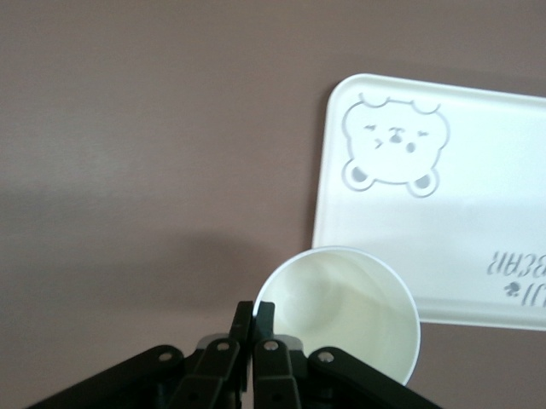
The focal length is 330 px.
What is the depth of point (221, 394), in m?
0.091
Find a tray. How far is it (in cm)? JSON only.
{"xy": [432, 185], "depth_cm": 31.4}
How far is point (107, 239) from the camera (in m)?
0.296
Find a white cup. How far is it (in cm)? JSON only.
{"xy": [338, 297], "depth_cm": 22.3}
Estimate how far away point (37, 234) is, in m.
0.292
